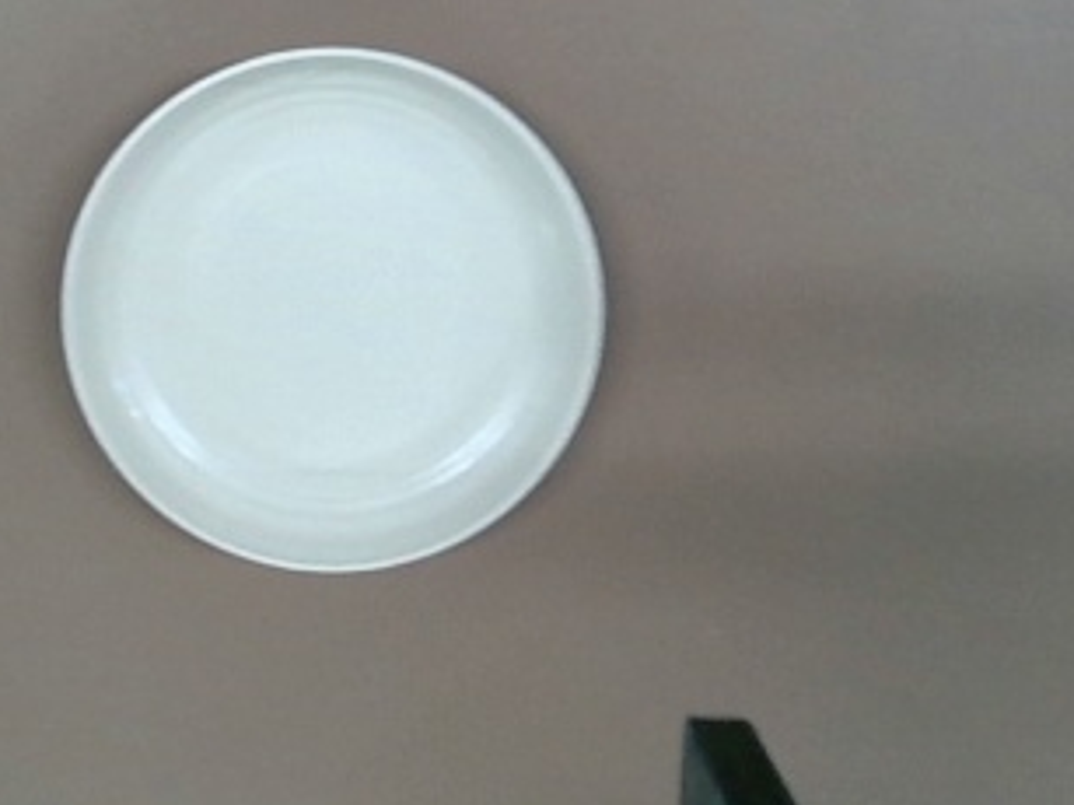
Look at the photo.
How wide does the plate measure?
It measures about 19.8 cm.
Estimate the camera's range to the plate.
52.0 cm from the camera.
